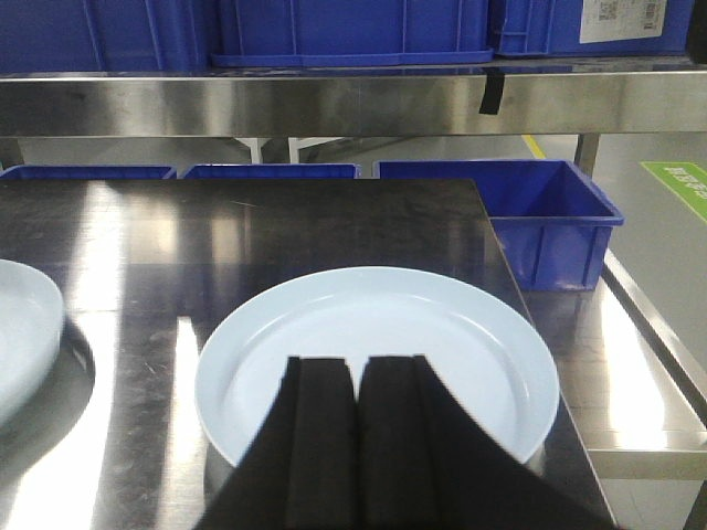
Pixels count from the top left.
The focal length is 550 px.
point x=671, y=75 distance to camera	19.8 in
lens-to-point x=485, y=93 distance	20.5 in
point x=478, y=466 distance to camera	3.1 in
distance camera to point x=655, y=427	29.8 in
